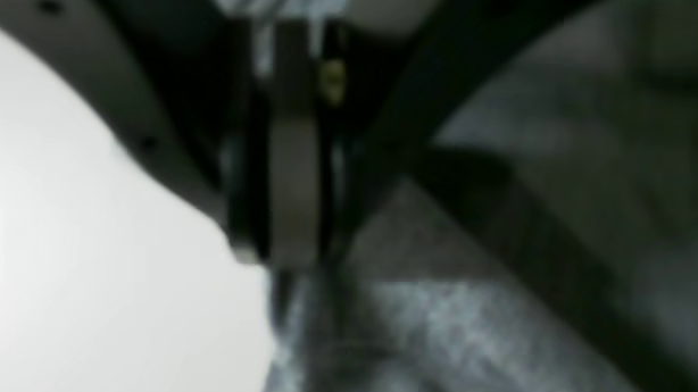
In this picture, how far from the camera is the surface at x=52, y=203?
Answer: 0.182 meters
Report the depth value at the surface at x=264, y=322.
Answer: 0.181 meters
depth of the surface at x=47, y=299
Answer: 0.176 meters
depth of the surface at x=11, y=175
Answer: 0.182 meters
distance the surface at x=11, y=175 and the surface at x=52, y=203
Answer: 0.017 meters
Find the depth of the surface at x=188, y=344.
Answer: 0.177 meters
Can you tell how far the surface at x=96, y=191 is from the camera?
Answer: 0.184 meters
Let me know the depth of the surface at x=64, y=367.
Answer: 0.173 meters
